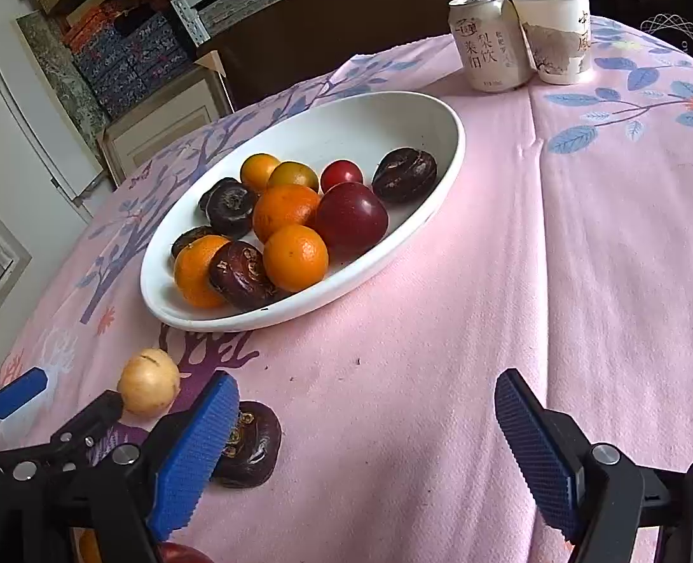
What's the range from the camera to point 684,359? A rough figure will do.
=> about 4 inches
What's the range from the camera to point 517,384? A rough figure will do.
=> about 4 inches
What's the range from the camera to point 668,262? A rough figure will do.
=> about 5 inches
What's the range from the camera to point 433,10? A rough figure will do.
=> about 34 inches
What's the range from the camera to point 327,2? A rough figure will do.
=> about 36 inches
